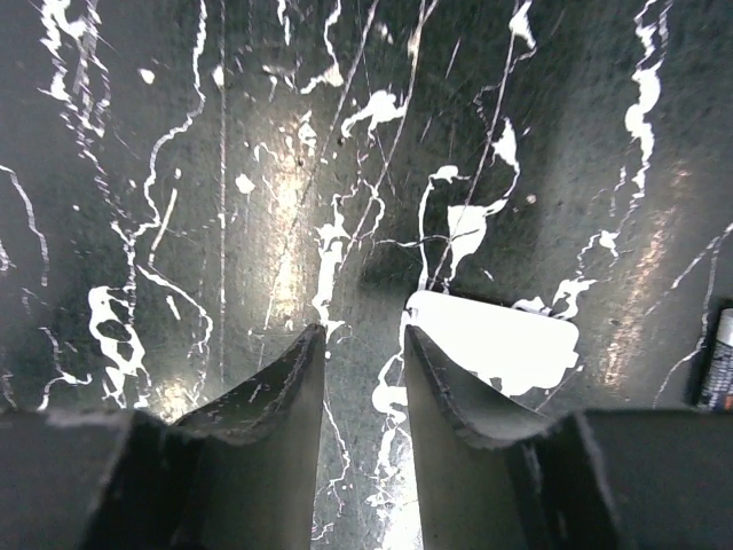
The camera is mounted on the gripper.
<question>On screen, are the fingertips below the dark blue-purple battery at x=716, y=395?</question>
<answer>no</answer>
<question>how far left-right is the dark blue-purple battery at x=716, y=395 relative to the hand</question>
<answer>11.8 cm to the right</answer>
